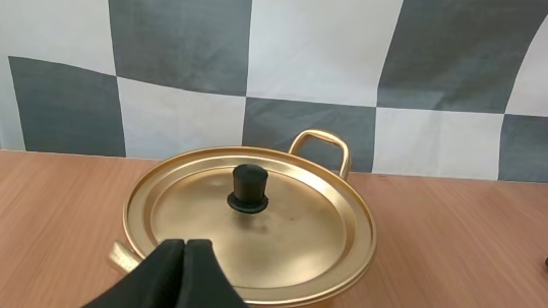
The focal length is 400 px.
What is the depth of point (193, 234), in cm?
25.1
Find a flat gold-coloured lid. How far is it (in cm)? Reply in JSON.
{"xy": [304, 233], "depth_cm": 25.3}
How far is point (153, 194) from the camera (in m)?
0.283
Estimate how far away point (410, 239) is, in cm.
36.6
